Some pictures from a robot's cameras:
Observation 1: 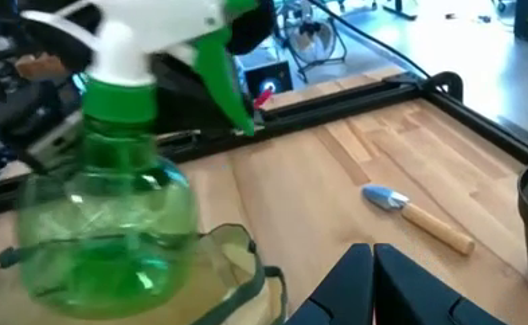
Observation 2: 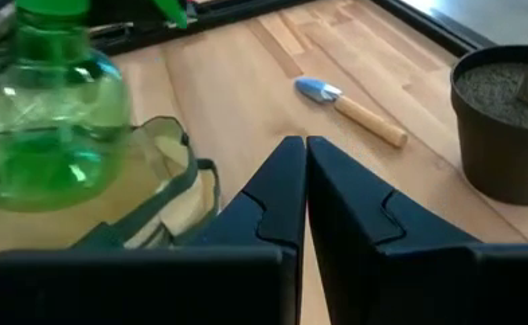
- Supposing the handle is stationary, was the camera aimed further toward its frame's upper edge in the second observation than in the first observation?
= no
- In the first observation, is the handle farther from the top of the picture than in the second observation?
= yes
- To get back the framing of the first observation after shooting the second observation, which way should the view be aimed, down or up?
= up
